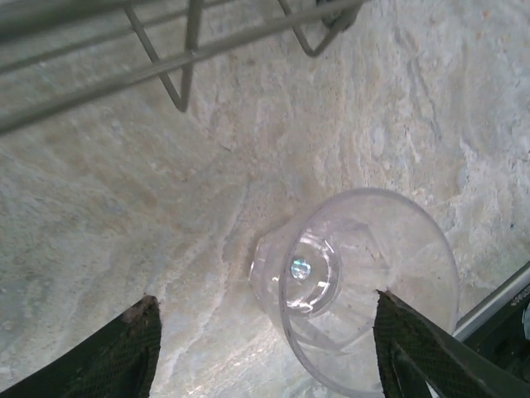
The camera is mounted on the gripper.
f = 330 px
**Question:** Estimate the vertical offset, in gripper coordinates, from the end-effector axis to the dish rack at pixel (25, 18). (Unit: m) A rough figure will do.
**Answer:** up 0.08 metres

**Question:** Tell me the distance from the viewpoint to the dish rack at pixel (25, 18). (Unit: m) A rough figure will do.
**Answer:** 0.19 metres

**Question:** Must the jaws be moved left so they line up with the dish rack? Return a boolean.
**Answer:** true

